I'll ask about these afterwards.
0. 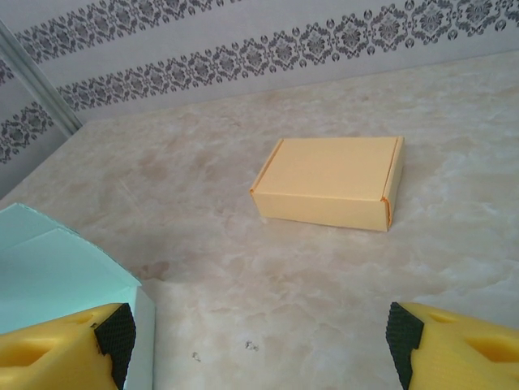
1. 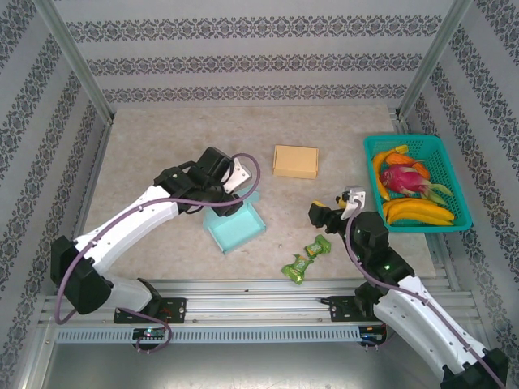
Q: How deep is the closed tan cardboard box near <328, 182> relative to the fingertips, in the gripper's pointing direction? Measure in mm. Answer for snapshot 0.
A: Approximately 239 mm.
